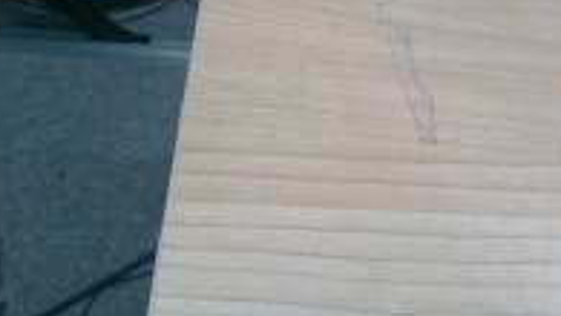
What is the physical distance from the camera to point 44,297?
946mm

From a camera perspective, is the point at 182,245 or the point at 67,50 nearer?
the point at 182,245

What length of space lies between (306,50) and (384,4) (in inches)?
2.34

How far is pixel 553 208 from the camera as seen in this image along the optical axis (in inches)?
8.76

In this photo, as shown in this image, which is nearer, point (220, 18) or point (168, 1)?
point (220, 18)

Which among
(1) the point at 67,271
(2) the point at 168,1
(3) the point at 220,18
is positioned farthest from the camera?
(2) the point at 168,1

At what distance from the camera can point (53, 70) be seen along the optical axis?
4.495 feet

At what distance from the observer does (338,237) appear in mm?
206

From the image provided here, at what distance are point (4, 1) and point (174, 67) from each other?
1.735 feet

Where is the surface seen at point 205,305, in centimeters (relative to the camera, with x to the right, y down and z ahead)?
(-2.2, 4.3, 18.2)

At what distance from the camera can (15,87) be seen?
1.313m

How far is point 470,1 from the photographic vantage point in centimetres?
32.2

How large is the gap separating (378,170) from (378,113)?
0.032 metres

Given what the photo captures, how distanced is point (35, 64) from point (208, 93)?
1261 mm

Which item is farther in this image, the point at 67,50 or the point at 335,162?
the point at 67,50

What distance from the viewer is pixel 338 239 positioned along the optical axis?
0.670 feet

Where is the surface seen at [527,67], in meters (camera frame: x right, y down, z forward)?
(0.109, -0.040, 0.282)

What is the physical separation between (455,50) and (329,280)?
0.471 ft

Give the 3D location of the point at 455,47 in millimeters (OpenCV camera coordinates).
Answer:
(80, -51, 291)

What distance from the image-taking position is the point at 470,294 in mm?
194

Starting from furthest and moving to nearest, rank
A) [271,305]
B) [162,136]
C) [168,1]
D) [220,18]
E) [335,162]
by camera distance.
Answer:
1. [168,1]
2. [162,136]
3. [220,18]
4. [335,162]
5. [271,305]

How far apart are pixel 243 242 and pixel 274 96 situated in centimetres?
7.6

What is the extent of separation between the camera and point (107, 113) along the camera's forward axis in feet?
4.184
